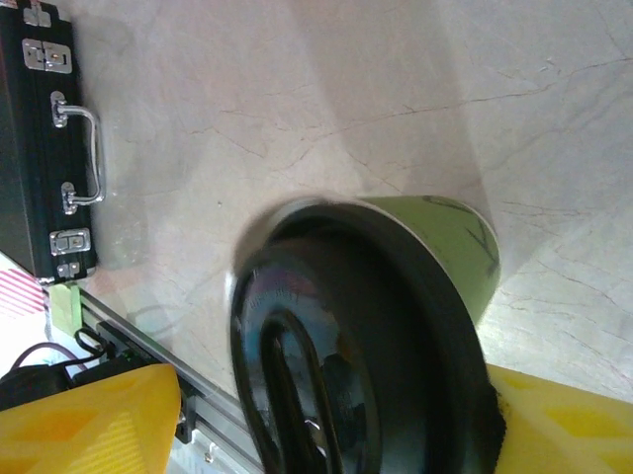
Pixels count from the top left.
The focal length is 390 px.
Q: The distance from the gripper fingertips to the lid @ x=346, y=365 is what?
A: 18 mm.
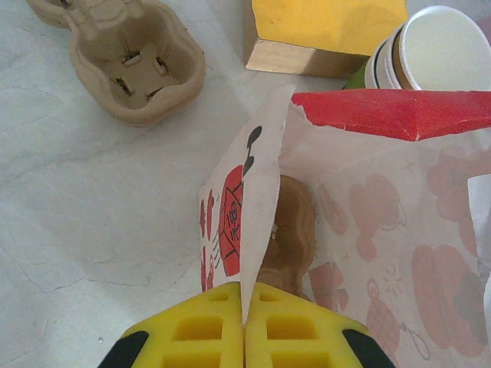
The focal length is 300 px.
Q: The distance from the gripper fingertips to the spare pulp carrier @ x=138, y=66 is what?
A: 286 mm.
